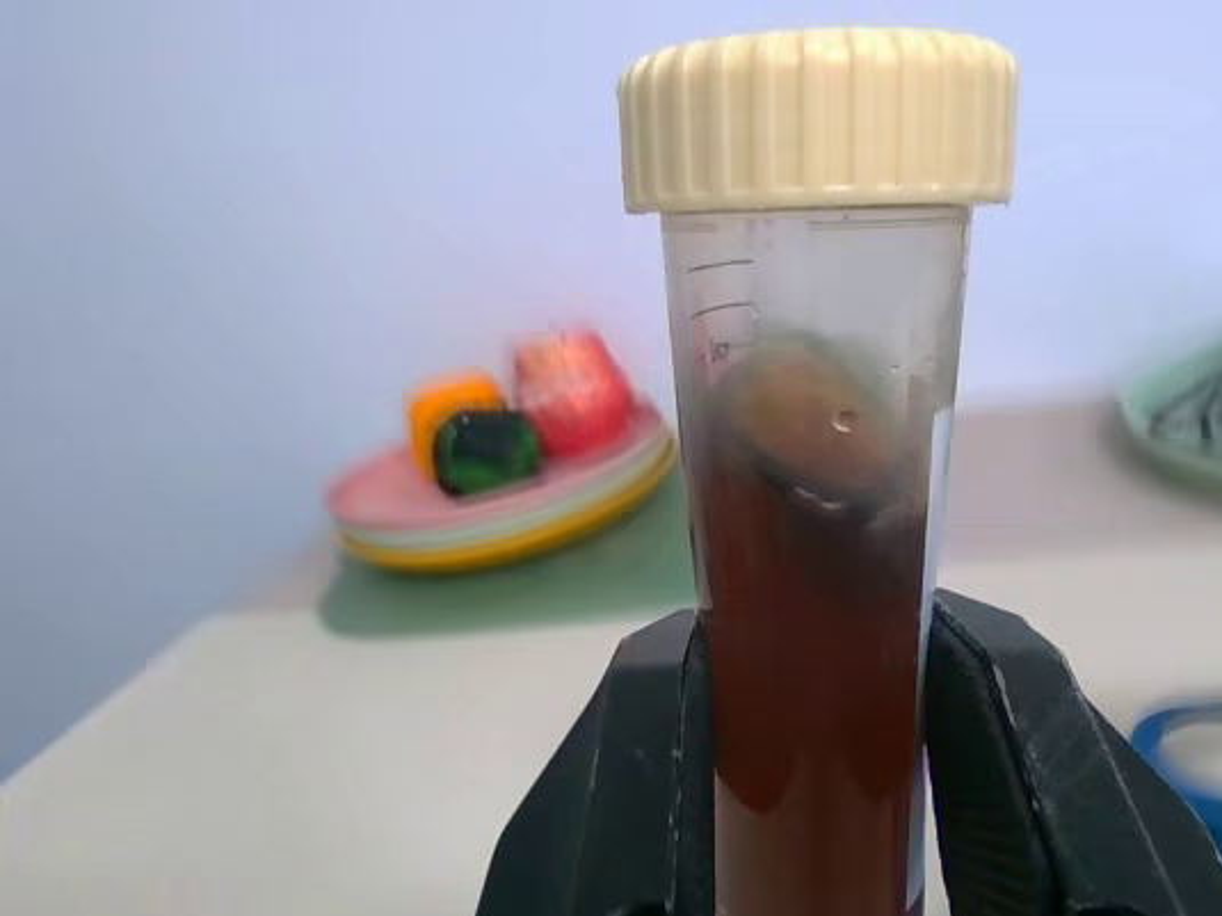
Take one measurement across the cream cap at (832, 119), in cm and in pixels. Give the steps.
Physical size ≈ 3.2 cm
Edge pixels: (620, 125), (1017, 115)
Size in the image = √((1017 - 620)² + (125 - 115)²) = 397 px
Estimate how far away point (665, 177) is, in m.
0.07
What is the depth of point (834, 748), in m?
0.09
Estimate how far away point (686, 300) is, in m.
0.08
